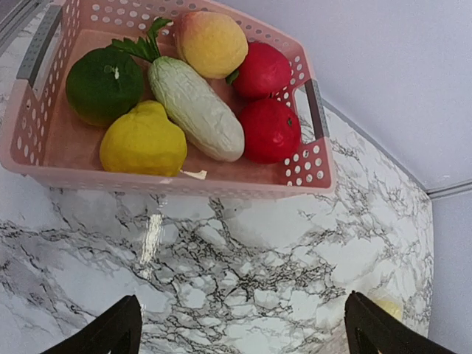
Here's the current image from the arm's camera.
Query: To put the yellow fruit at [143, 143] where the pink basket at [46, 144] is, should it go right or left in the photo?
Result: Left
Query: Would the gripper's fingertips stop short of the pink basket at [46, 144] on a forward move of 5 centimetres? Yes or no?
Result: Yes
